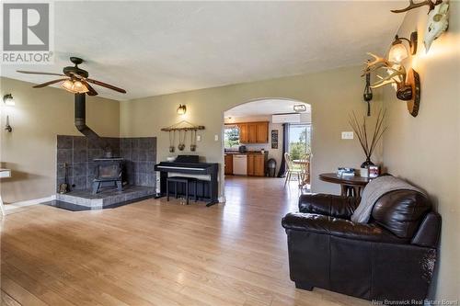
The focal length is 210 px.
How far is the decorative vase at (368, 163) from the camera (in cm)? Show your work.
Endpoints: (360, 167), (371, 160)
Real size ≈ 17.5 cm
Size in pixels = √((371 - 360)² + (167 - 160)²) = 13 px
Distance = focal length · real size / size in pixels = 210 · 17.5 / 13 = 282.7 cm
